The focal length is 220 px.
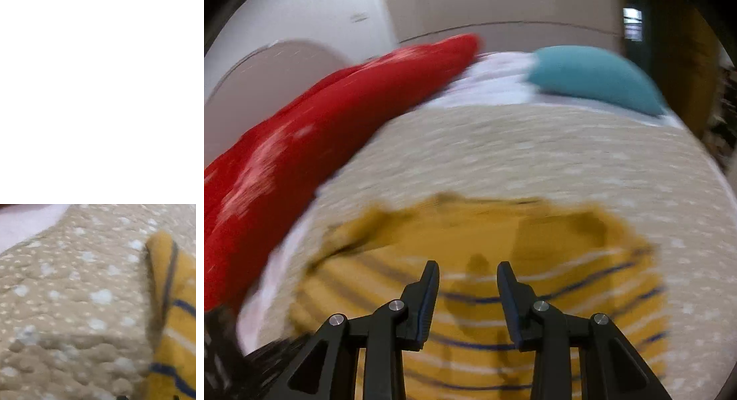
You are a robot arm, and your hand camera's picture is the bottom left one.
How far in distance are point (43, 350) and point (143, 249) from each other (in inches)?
6.45

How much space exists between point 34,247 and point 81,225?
6.5cm

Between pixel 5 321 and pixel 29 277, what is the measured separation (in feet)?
0.144

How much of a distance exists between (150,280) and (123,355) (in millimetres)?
91

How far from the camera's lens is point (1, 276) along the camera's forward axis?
0.520ft

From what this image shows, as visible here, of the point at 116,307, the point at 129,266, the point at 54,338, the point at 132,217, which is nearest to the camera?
the point at 54,338

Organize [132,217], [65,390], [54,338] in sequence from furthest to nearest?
[132,217], [54,338], [65,390]

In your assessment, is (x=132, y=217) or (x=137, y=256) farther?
(x=132, y=217)

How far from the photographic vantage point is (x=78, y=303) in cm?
16.3

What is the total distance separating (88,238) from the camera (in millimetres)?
220

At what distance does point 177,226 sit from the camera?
0.339 metres

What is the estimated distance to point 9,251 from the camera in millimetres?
178

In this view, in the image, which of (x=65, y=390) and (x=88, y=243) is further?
(x=88, y=243)

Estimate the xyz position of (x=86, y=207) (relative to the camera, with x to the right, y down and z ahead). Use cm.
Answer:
(-1.9, -11.6, 25.5)

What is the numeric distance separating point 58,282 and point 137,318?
2.69 inches

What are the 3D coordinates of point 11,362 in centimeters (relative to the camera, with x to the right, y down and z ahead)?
(-5.1, 3.2, 11.8)

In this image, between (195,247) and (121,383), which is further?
(195,247)

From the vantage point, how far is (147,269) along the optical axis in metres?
0.219

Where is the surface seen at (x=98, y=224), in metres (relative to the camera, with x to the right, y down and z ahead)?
(-0.002, -0.088, 0.241)

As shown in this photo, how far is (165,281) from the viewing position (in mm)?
171

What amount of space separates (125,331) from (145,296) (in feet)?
0.151

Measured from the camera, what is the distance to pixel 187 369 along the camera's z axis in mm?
112

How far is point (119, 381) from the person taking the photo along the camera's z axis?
13.0cm
